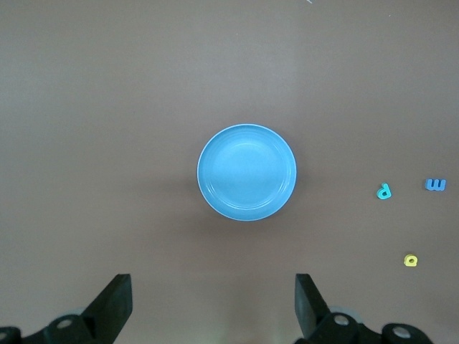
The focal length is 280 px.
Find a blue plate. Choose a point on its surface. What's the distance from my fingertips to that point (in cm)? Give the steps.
Where the fingertips would meet: at (214, 280), depth ≈ 16.4 cm
Blue plate: at (246, 164), depth ≈ 56.4 cm
Ahead = object depth - fingertip depth = 56.4 - 16.4 = 40.0 cm
Right of the fingertips ≈ 4.0 cm
Down from the fingertips ≈ -8.4 cm
Total distance = sqrt(ahead^2 + right^2 + down^2) = sqrt(40.0^2 + 4.0^2 + (-8.4)^2) = 41.1 cm
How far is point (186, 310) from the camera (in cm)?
64.2
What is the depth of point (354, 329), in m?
0.100
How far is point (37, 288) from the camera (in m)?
0.637
